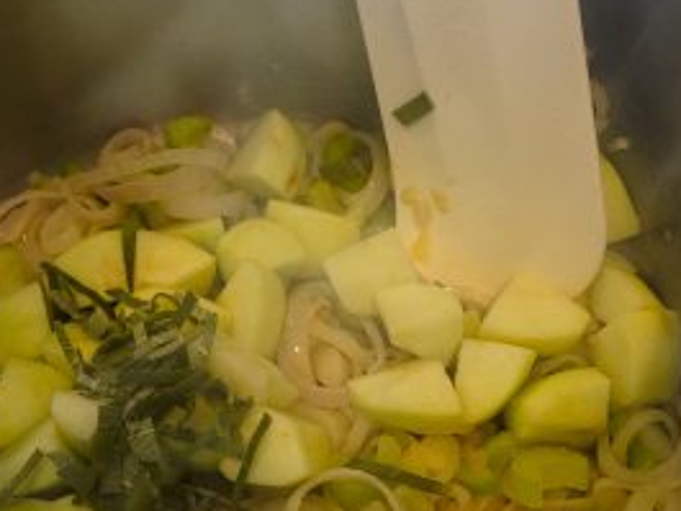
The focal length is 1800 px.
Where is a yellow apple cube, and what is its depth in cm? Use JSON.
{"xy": [535, 317], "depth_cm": 49.2}
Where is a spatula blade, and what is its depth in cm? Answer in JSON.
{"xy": [484, 103], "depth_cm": 48.5}
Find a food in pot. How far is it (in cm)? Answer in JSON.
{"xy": [253, 450], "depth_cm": 46.5}
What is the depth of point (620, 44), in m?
0.49
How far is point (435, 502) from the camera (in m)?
0.48
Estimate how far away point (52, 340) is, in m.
0.50
